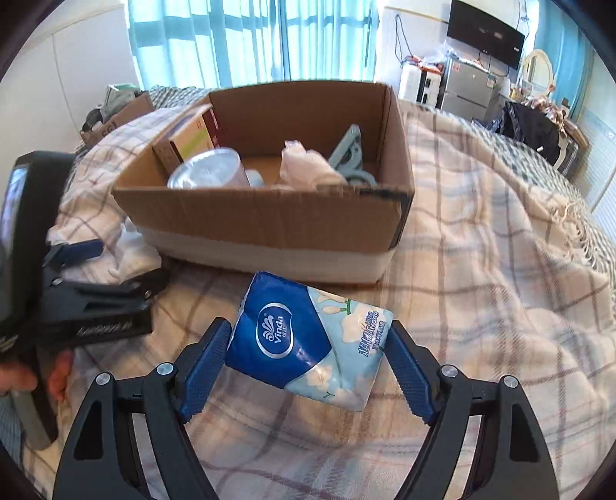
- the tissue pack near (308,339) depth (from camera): 4.1 inches
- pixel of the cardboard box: (270,215)
